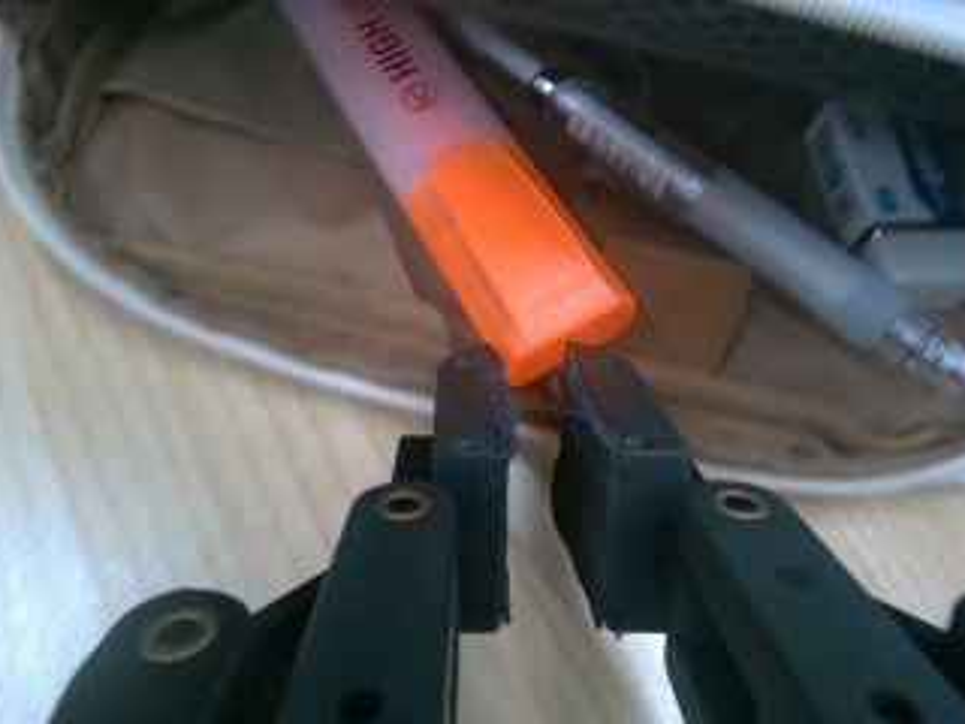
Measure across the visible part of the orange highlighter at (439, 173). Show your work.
Real size ≈ 2.1 cm
Opposite edges: (400, 200), (505, 130)
Size in pixels = √((505 - 400)² + (200 - 130)²) = 126 px
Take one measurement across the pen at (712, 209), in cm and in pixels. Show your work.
Real size ≈ 1.1 cm
Opposite edges: (697, 231), (735, 177)
Size in pixels = √((735 - 697)² + (231 - 177)²) = 66 px
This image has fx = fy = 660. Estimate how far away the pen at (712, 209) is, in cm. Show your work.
Distance = focal length × real size / size in pixels = 660 × 1.1 / 66 = 11.0 cm
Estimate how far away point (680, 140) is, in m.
0.123
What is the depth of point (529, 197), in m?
0.099
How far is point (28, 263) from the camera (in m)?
0.141
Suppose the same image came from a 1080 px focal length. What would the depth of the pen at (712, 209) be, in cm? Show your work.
Distance = focal length × real size / size in pixels = 1080 × 1.1 / 66 = 18.0 cm
